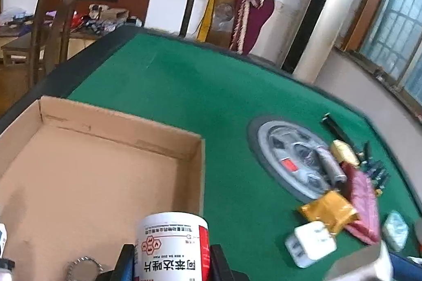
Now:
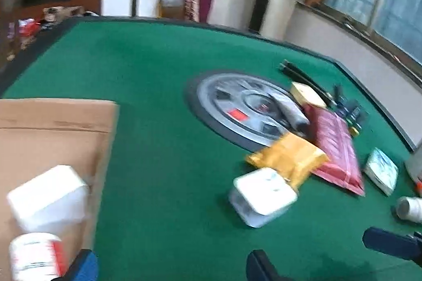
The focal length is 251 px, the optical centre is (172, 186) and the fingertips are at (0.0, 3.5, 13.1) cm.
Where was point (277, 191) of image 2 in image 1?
[323, 241]
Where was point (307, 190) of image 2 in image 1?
[339, 241]
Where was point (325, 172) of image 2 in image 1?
[353, 227]
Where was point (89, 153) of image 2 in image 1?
[172, 180]
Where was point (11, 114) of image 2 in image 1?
[86, 119]
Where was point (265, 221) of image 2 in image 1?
[310, 264]
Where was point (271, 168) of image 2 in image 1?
[320, 221]
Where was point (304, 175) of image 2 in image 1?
[339, 229]
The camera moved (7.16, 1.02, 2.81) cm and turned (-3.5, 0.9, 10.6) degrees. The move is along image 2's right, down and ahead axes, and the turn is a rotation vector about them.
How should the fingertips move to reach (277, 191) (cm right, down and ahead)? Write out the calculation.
Same point in image 1: (323, 241)
Lens distortion: too large to triangulate
Depth by eye: about 20.5 cm
Right of the camera: about 9.1 cm
Down from the camera: about 0.4 cm
Offset = (right, down, depth) - fingertips = (9.1, 0.4, 20.5) - (0.0, 3.5, 13.1) = (9.1, -3.1, 7.4) cm
Is that point where the fingertips would close? no
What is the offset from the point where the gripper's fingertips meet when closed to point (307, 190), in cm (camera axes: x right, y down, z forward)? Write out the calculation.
Same point in image 1: (339, 241)
Lens distortion: too large to triangulate
Depth by eye: about 24.7 cm
Right of the camera: about 14.8 cm
Down from the camera: about 0.4 cm
Offset = (right, down, depth) - fingertips = (14.8, 0.4, 24.7) - (0.0, 3.5, 13.1) = (14.8, -3.1, 11.6) cm
Is that point where the fingertips would close? no
